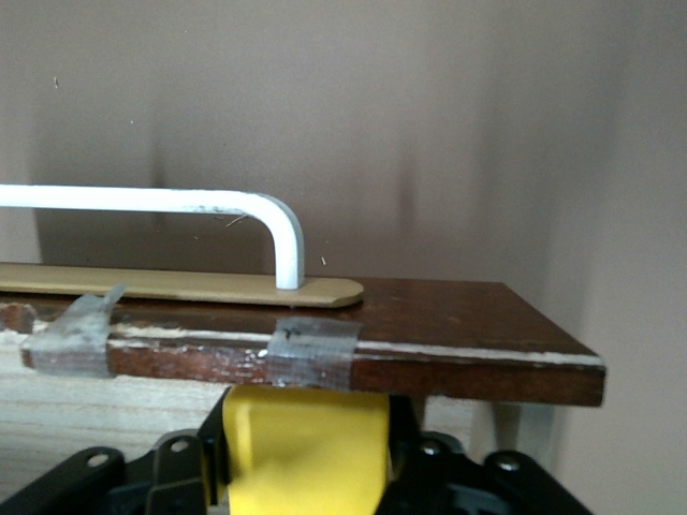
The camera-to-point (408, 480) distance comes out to 0.098 metres.
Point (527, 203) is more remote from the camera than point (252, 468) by 0.143 metres.
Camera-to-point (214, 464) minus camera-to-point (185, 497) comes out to 0.034 metres.
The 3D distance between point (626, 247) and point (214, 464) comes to 0.276 metres.
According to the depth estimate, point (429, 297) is 0.140 metres from the camera.
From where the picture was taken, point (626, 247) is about 0.270 metres away.
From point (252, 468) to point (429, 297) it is 0.078 metres.
